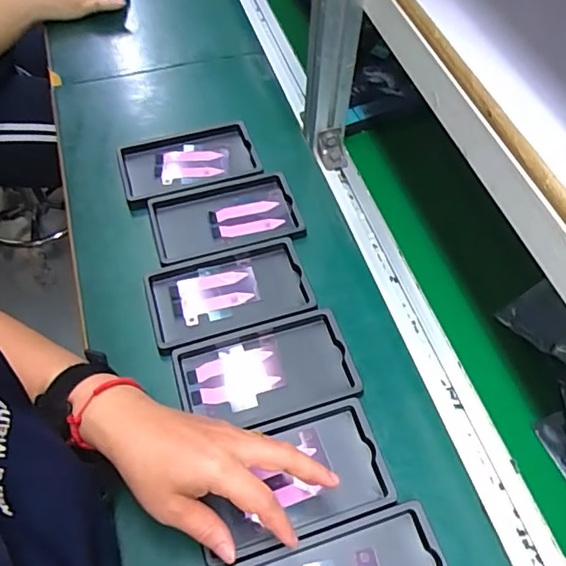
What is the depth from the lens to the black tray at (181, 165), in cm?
64.4
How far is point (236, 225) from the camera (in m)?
0.593
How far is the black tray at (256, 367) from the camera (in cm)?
50.1
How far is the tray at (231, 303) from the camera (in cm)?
54.8
